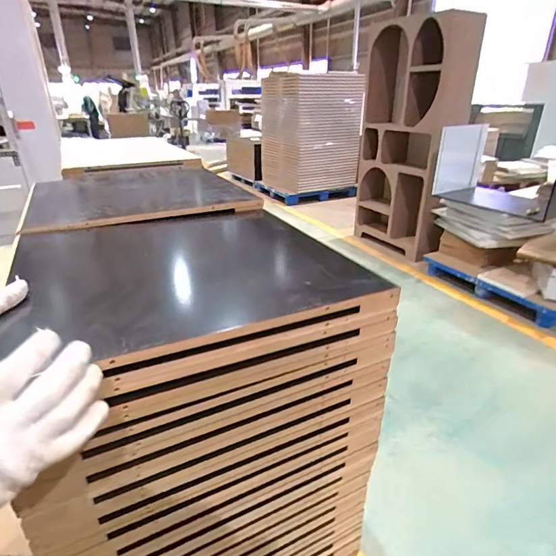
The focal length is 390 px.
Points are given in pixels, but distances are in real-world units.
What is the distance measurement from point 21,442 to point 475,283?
9.135 ft

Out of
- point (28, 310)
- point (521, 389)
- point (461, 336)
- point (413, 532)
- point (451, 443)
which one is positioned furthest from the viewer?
point (461, 336)

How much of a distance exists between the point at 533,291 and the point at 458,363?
0.764 m

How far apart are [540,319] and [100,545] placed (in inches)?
100.10

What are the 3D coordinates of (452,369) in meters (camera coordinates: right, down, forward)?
(0.889, 0.466, 1.970)

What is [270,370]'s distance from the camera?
0.490 meters

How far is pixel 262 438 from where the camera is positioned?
534 millimetres

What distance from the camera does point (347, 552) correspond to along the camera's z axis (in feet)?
2.579

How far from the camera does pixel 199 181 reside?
108.1 cm

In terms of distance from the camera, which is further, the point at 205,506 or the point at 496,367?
the point at 496,367

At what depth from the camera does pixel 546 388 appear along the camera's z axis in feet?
5.960

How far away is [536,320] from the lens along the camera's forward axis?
2308 mm

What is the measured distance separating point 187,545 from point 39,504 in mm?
238

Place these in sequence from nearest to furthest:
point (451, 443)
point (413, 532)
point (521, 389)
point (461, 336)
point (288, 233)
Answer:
point (288, 233), point (413, 532), point (451, 443), point (521, 389), point (461, 336)

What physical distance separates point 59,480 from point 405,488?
1354 millimetres

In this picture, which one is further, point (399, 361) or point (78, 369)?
point (399, 361)

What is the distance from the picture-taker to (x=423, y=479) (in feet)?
4.718

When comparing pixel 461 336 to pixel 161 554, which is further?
pixel 461 336

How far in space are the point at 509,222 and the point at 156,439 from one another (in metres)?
2.712

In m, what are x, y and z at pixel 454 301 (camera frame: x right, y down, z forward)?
(1.171, 0.155, 2.564)

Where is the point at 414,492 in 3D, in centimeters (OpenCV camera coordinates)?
(49.6, 78.1, 140.4)

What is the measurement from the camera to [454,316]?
2.386 metres

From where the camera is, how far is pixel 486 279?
2.591 meters
